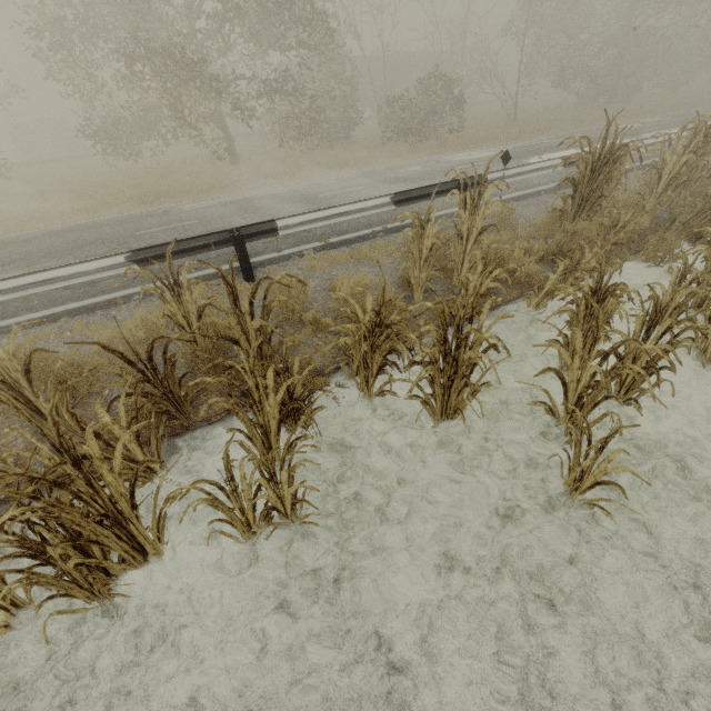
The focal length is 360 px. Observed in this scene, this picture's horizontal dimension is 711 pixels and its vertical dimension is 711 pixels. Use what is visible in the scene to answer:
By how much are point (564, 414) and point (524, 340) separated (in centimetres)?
199

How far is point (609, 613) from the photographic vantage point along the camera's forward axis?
263cm

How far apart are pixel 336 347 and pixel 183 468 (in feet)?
7.58

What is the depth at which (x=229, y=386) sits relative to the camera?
4379mm

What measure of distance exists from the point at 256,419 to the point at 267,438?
0.27 m

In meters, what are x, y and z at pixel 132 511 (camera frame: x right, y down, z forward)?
(-1.52, 1.07, 2.43)

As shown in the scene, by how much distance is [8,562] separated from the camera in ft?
10.5

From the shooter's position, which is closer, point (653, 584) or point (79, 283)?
point (653, 584)

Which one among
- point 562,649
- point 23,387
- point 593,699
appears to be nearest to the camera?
point 593,699

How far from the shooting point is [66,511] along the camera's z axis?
227 cm

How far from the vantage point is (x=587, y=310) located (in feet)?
12.8

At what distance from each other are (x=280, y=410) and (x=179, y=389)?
106 cm

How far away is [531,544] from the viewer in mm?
3062

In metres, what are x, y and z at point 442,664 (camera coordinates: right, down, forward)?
(0.61, 2.15, 2.47)

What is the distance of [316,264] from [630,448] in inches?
217

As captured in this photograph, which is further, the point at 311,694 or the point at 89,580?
the point at 89,580

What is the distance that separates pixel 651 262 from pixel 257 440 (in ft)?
23.1

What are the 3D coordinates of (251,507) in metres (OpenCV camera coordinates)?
(-0.84, 1.22, 2.87)

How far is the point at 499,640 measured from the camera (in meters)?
2.55

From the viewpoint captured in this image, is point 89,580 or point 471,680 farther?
point 89,580

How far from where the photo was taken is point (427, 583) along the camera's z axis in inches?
113

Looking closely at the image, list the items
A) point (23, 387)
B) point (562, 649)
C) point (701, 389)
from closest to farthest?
1. point (562, 649)
2. point (23, 387)
3. point (701, 389)

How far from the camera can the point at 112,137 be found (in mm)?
16594
